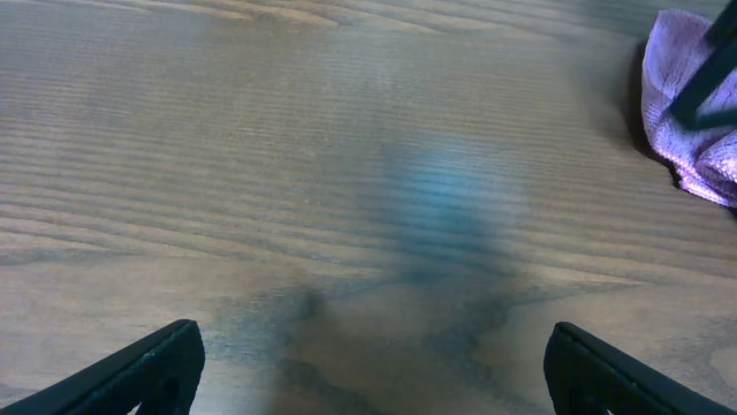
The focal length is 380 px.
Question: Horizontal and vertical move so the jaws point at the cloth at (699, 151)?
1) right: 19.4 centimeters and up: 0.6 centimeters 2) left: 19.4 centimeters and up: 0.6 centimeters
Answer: 1

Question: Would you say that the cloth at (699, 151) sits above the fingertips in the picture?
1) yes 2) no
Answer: 1

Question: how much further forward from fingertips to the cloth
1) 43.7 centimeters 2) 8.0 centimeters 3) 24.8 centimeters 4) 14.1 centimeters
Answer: 4

